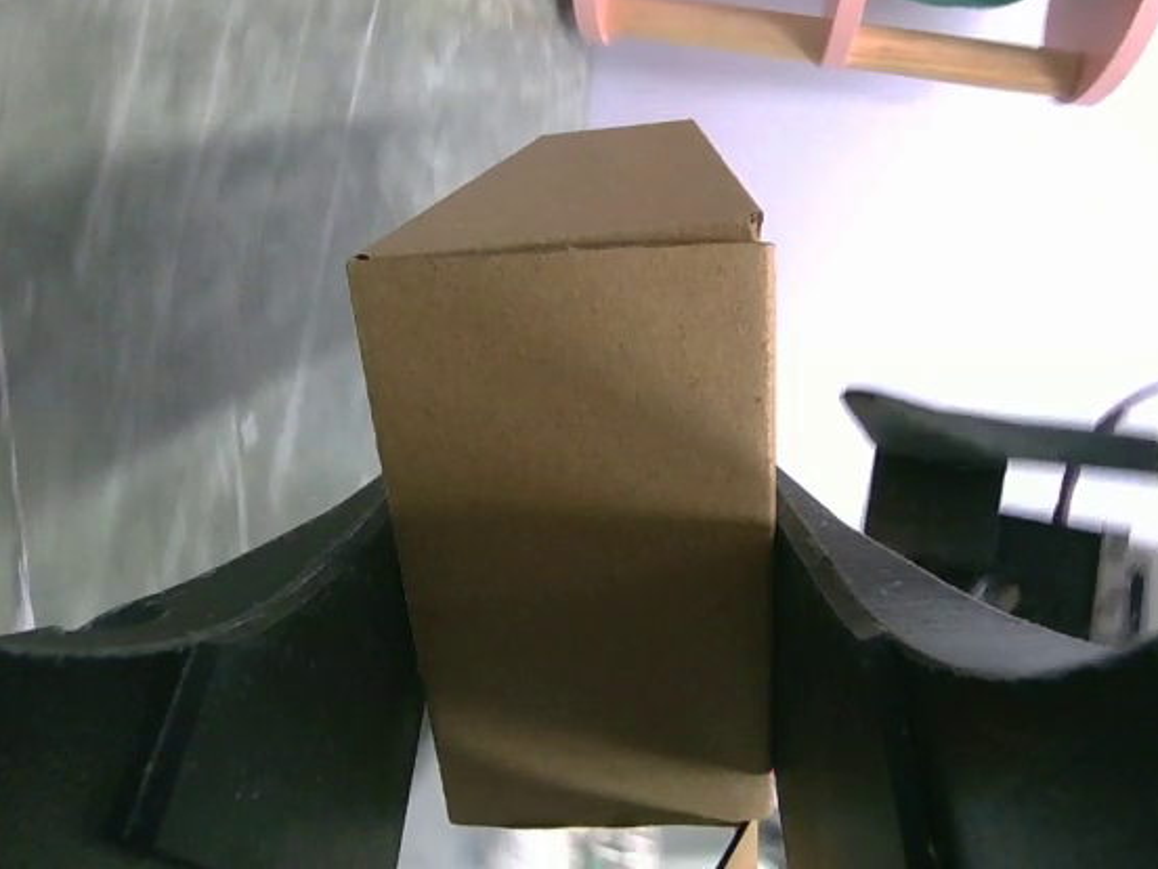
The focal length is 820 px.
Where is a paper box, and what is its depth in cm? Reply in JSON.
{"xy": [567, 324], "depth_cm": 9.7}
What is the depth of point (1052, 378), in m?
0.785
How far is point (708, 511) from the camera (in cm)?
10.6
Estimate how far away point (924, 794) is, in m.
0.061
